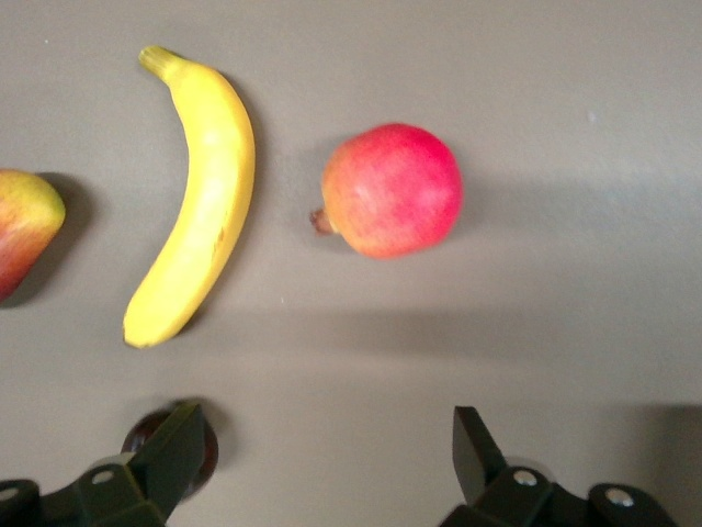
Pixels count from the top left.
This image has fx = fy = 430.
distance from the red-yellow mango near [22, 224] to the yellow banana near [197, 198] in inches?
Answer:
4.3
Quick check: the pinkish-red round fruit wider than 3.8 inches?
Answer:
no
closer one? the red-yellow mango / the pinkish-red round fruit
Answer:
pinkish-red round fruit
